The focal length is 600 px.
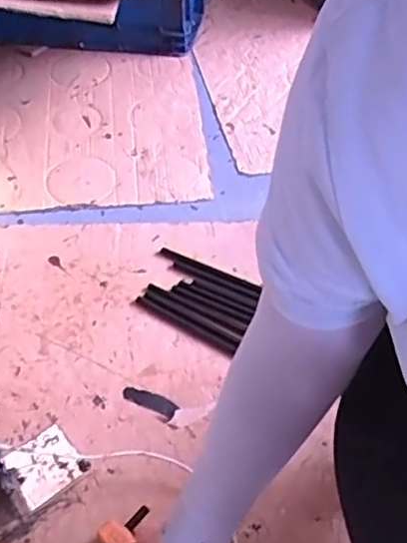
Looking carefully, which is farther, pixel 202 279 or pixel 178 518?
pixel 202 279

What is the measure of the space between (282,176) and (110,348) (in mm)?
573

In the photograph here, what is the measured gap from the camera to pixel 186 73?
4.053ft

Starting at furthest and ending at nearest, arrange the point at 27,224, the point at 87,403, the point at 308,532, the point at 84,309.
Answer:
1. the point at 27,224
2. the point at 84,309
3. the point at 87,403
4. the point at 308,532

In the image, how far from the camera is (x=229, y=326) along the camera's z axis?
0.877 metres

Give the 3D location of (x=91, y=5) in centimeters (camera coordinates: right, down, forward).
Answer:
(-17.9, -42.3, 98.2)

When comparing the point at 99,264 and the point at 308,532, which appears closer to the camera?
the point at 308,532

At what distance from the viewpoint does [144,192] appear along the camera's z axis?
103.3cm

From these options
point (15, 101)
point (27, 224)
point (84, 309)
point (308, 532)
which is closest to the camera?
point (308, 532)

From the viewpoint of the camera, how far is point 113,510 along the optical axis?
2.264ft

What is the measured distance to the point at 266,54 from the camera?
127.9 cm

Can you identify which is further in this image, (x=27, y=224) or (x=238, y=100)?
(x=238, y=100)

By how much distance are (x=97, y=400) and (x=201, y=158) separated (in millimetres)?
493

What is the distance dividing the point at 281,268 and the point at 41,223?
706 mm

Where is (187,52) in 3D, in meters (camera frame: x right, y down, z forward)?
(-0.035, -0.451, 1.271)

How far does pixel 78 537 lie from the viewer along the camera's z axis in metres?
0.691

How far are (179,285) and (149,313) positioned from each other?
0.213 feet

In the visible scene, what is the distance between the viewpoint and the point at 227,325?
879 mm

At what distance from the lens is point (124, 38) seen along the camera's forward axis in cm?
124.5

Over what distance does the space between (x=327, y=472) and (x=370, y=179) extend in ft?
1.885

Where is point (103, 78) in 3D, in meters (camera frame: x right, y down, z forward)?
(-0.201, -0.385, 1.225)

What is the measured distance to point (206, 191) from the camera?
41.19 inches

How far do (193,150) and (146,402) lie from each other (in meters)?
0.498
